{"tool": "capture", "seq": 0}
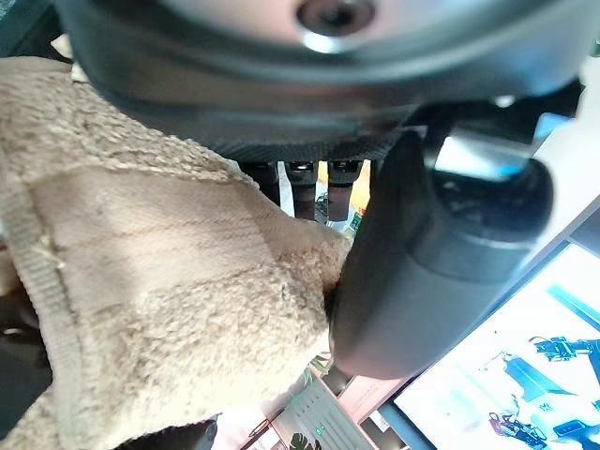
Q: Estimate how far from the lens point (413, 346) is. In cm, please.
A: I'd estimate 7.1 cm.
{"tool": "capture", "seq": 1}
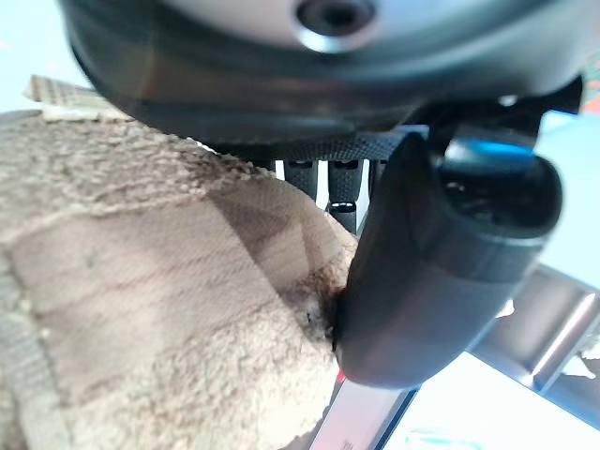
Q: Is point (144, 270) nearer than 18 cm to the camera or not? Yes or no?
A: yes
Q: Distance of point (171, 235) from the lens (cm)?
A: About 8.0 cm.
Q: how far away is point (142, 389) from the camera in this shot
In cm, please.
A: Estimated at 6.9 cm.
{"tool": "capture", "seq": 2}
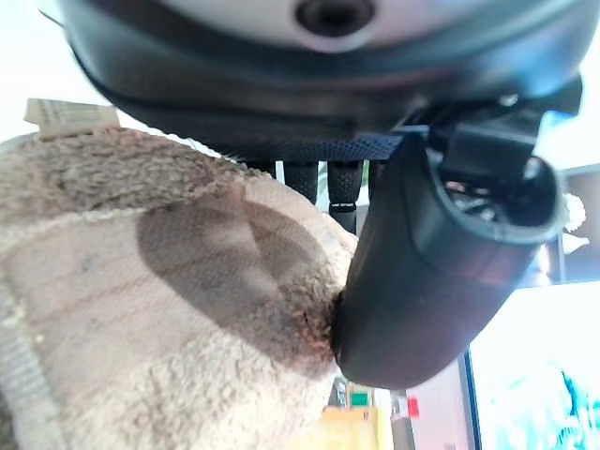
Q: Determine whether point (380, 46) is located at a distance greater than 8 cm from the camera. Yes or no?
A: no
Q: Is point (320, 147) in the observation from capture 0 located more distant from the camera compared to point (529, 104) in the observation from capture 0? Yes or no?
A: yes
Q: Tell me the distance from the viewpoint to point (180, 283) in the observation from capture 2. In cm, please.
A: Looks like 7.8 cm.
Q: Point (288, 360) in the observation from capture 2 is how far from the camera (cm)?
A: About 7.8 cm from the camera.
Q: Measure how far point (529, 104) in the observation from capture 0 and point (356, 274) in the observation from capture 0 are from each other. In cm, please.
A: Roughly 4.6 cm in a straight line.
